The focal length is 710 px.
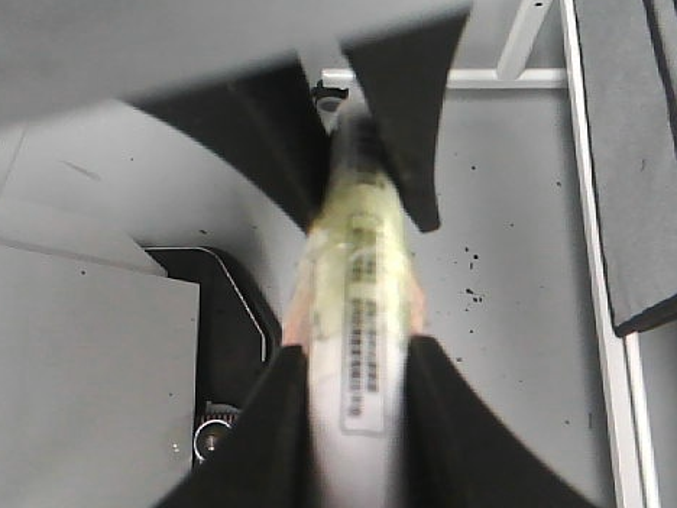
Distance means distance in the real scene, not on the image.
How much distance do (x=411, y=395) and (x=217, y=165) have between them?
104.6 centimetres

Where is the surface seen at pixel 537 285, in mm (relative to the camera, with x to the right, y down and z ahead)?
(296, 47, 1055)

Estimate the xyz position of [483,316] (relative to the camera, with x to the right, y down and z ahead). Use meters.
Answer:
(0.214, 0.091, 1.046)

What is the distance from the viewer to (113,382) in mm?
687

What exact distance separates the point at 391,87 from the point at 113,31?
0.065 meters

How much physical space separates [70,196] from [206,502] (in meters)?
1.112

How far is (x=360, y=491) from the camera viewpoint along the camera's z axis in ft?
0.294

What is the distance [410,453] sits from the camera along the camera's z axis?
0.097m

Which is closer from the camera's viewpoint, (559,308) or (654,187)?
(654,187)

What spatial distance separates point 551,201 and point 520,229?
6.8cm

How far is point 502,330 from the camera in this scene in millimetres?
1040

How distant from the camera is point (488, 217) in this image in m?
1.083

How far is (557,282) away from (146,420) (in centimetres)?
62.0

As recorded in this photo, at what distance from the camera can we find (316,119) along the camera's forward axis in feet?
0.482

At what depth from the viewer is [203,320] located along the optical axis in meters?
0.932

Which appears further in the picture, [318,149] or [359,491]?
[318,149]

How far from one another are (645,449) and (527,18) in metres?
0.553

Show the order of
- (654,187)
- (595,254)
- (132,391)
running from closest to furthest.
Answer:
1. (654,187)
2. (595,254)
3. (132,391)

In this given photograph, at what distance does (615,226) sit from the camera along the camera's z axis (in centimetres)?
59.1

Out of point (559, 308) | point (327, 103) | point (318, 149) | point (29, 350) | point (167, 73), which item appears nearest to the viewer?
point (167, 73)

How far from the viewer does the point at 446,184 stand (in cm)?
109.9

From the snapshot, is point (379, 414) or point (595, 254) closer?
point (379, 414)

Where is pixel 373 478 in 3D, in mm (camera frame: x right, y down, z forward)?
(4, 28, 90)
